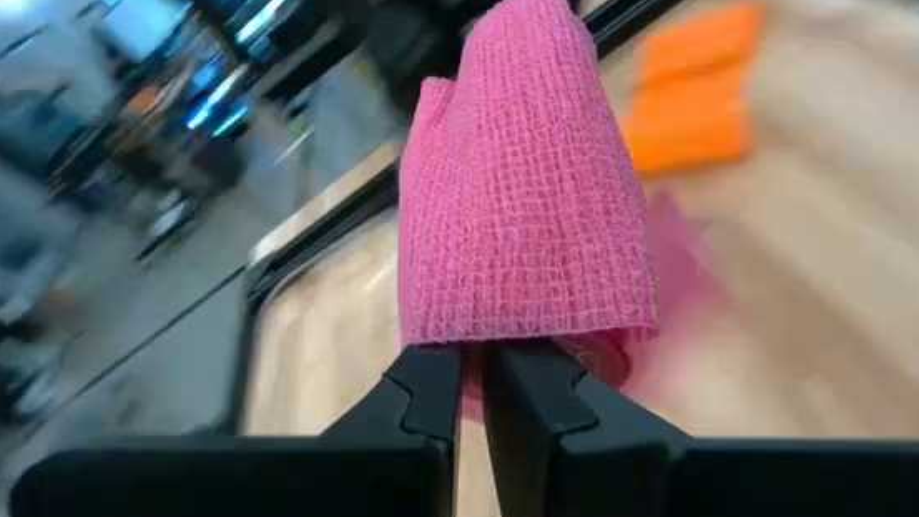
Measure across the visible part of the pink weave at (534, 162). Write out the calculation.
Real size ~ 4.9 cm
Edges: (402, 162), (630, 162)
Size in pixels = 630 - 402 = 228 px
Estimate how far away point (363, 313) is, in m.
0.61
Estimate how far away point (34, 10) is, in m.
4.04
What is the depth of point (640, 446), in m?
0.04
